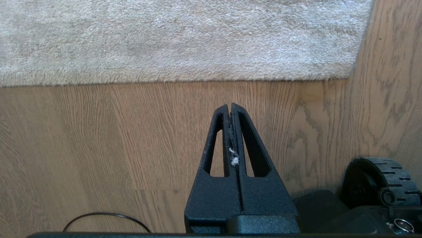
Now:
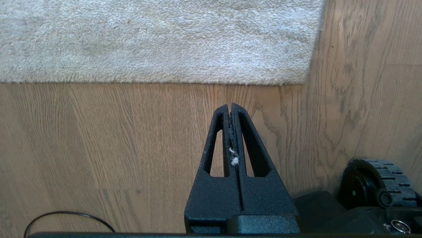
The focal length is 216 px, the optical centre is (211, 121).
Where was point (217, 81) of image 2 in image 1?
[262, 78]
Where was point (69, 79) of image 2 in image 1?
[112, 80]
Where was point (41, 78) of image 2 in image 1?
[85, 79]
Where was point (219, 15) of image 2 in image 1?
[266, 11]
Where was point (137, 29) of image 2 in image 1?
[184, 27]
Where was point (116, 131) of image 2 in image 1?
[156, 130]
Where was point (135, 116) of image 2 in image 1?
[176, 115]
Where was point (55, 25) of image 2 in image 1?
[102, 26]
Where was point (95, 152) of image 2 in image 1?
[134, 153]
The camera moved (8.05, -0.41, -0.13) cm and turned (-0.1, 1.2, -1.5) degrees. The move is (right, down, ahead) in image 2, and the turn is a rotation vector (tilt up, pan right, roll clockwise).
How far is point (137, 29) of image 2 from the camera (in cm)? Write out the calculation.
Same point in image 1: (184, 27)
Lens distortion: small
Corrected for the turn = (184, 27) rotated by (0.1, -1.2, 1.5) degrees = (182, 26)
Parallax in x = 182 - 137 = 45 px
Pixels from centre = 182 - 211 = -29 px
Depth = (focal length * move right - pixels from centre * move ahead) / parallax = (216 * 8.05 - (-29) * (-0.13)) / 45 = (1738.8 - 3.77) / 45 = 1735.03 / 45 = 38.6 cm
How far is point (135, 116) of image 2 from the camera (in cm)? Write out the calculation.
Same point in image 1: (176, 115)
Lens distortion: small
Corrected for the turn = (176, 115) rotated by (0.1, -1.2, 1.5) degrees = (172, 114)
Parallax in x = 172 - 135 = 37 px
Pixels from centre = 172 - 211 = -39 px
Depth = (focal length * move right - pixels from centre * move ahead) / parallax = (216 * 8.05 - (-39) * (-0.13)) / 37 = (1738.8 - 5.07) / 37 = 1733.73 / 37 = 46.9 cm
